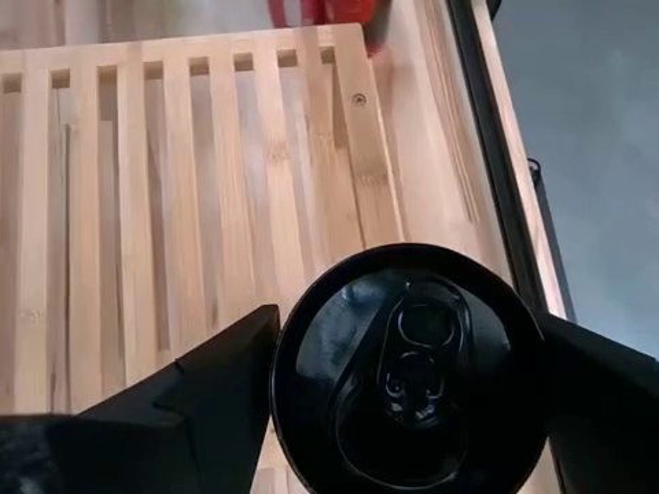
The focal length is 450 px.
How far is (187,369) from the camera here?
0.073 meters

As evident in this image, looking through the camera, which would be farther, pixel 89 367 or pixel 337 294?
pixel 89 367

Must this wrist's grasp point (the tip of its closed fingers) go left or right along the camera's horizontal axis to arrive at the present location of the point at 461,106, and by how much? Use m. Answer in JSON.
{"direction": "right", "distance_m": 0.121}

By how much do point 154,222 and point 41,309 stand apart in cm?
7.2

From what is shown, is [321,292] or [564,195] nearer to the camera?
[321,292]

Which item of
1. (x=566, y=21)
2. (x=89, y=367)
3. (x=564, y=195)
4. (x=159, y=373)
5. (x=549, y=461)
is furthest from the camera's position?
(x=566, y=21)

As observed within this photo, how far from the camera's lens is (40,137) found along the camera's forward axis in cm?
27.0

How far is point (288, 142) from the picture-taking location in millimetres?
269

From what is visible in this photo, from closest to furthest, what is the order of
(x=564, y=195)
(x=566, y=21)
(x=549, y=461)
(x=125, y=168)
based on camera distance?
(x=125, y=168)
(x=549, y=461)
(x=564, y=195)
(x=566, y=21)

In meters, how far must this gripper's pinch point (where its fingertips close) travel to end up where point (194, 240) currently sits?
0.175

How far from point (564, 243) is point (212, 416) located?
144.6cm

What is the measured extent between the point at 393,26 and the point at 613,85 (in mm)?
1355

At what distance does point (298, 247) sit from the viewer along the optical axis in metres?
0.252

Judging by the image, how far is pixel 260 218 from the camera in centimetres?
25.7

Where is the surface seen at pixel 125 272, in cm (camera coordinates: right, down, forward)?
(-10.9, 1.4, 24.9)

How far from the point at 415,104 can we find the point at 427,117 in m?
0.019

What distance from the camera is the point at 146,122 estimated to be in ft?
0.894

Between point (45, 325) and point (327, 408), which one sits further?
point (45, 325)

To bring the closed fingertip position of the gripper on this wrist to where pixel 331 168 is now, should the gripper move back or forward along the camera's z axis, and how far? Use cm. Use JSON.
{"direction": "forward", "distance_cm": 15.8}

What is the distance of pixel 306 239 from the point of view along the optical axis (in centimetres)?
25.5

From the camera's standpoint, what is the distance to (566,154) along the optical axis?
1378mm

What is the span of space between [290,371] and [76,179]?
0.231 meters

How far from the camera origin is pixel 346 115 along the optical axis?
27.2 centimetres

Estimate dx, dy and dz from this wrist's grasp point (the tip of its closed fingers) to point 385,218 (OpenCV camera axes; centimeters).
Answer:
(1.3, -3.5, 14.9)

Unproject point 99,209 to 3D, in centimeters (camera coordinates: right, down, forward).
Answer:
(-12.8, -2.1, 25.9)

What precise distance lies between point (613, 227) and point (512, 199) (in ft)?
3.757

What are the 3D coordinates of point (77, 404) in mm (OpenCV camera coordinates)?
(-126, 79, 234)
